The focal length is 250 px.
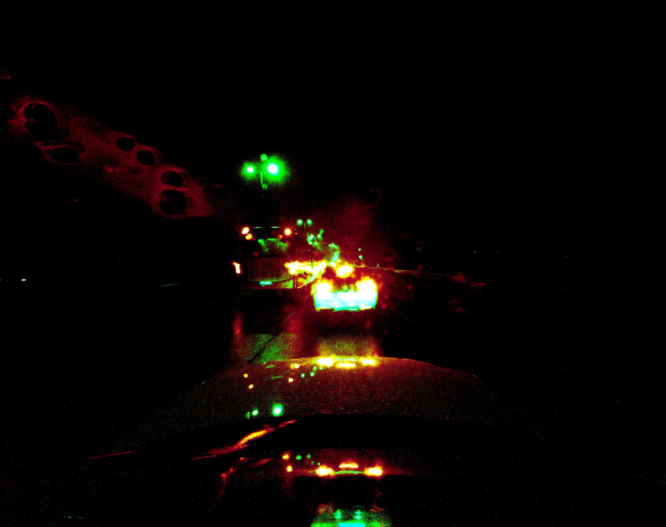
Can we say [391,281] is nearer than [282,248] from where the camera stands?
No

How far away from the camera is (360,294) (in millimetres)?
6352

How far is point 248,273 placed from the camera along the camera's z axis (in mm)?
10615

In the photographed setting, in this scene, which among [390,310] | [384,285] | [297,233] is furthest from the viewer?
[384,285]

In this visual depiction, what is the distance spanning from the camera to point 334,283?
6391 millimetres

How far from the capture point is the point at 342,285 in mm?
6353

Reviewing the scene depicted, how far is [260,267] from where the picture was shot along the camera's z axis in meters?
10.6

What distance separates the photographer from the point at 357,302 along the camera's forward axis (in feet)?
20.6

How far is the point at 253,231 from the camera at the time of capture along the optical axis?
418 inches

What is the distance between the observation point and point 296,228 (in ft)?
35.6

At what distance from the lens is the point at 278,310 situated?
1060 centimetres

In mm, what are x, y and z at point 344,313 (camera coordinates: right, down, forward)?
(192, 1396, 6819)

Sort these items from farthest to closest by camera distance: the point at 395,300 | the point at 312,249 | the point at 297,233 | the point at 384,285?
the point at 312,249
the point at 384,285
the point at 297,233
the point at 395,300

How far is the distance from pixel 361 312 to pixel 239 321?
6520 millimetres

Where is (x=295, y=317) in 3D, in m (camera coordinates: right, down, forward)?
(-1.20, 1.55, 7.10)

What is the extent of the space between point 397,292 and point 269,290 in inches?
242

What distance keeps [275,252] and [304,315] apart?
4.23 m

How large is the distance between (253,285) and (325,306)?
542cm

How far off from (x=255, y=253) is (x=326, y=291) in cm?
546

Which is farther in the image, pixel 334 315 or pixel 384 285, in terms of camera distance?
pixel 384 285

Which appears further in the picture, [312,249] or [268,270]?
[312,249]

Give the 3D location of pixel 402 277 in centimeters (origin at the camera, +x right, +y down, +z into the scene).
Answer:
(589, 140, 2272)

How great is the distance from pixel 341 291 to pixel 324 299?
18.9 inches
